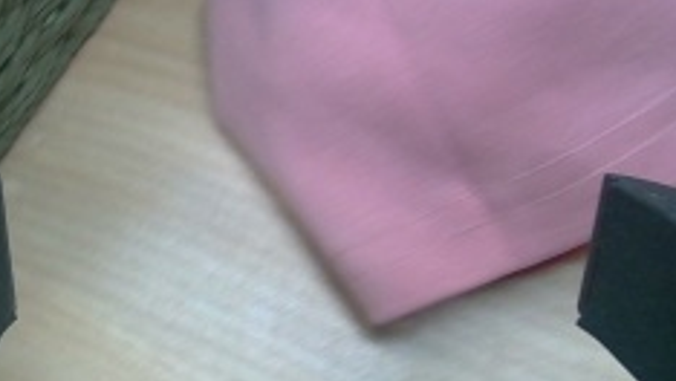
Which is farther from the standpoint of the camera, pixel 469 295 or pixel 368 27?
pixel 469 295

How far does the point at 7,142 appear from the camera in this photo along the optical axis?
0.16 meters

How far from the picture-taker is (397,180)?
14.1 cm

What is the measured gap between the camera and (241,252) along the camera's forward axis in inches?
6.15

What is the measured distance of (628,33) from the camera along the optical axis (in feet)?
0.43

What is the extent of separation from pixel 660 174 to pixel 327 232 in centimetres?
6.9

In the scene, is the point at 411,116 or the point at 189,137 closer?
the point at 411,116

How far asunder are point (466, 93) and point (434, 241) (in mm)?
32

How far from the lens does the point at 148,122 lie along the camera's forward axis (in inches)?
6.63

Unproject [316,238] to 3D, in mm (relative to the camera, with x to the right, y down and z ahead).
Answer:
(-6, 11, 149)

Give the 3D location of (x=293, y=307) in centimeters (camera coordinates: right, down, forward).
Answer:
(-1.1, 2.8, 15.2)

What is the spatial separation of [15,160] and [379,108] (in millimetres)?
99

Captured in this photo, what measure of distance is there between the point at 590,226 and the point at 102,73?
13.1 centimetres

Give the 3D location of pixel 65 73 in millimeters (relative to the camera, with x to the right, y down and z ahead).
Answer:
(-79, -34, 172)

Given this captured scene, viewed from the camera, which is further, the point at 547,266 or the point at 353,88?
the point at 547,266

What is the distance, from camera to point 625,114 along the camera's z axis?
0.446 ft

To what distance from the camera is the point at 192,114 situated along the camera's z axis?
0.17 m

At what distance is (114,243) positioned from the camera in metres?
0.15

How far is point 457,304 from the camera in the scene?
0.16 meters

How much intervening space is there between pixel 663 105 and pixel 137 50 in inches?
5.23

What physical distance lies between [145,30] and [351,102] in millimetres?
78
